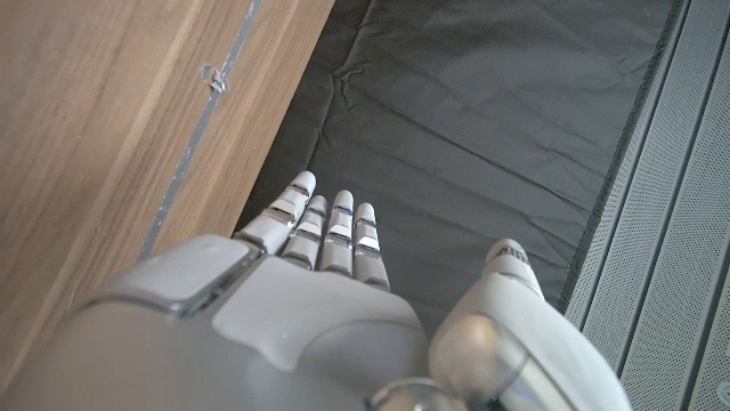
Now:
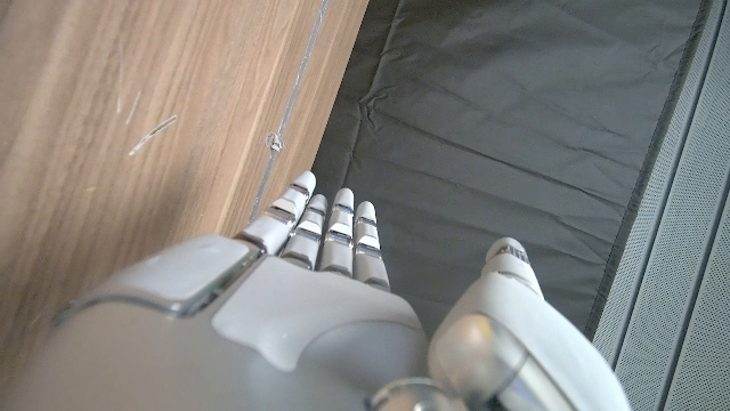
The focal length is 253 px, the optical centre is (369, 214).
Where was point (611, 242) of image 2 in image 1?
[576, 246]
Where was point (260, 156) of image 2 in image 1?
[192, 91]
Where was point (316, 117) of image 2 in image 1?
[280, 76]
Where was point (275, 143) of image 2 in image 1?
[216, 81]
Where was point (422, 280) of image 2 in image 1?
[389, 273]
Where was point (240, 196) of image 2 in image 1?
[157, 136]
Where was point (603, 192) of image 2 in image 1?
[571, 195]
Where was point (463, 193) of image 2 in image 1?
[437, 184]
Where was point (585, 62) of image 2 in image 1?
[561, 64]
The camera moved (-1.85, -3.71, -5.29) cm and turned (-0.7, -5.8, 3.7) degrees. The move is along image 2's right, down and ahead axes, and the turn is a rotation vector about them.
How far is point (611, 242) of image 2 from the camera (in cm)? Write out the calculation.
Match in image 1: (576, 246)
Lens distortion: small
Corrected for the turn = (576, 246) rotated by (0.7, 5.8, -3.7) degrees = (624, 230)
Shift in x = 624 − 611 = 13 px
Pixels from centre = 624 − 369 = 255 px
Depth = (focal length × move right − pixels from centre × move ahead) / shift = (253 × (-1.85) − 255 × (-5.29)) / 13 = (-468.05 − (-1348.95)) / 13 = 880.9 / 13 = 67.8 cm
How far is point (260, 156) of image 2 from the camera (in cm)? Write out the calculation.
Match in image 1: (192, 91)
Lens distortion: small, but non-square pixels can throw off triangulation
Estimated depth ≈ 31.9 cm
